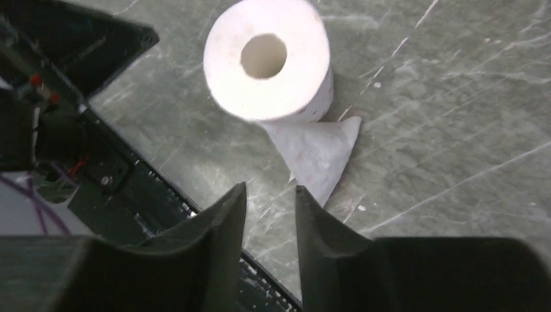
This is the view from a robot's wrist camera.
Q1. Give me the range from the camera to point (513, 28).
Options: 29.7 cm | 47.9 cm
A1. 29.7 cm

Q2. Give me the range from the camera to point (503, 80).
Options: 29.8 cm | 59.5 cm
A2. 29.8 cm

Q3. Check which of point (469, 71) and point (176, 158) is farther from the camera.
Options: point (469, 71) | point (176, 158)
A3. point (176, 158)

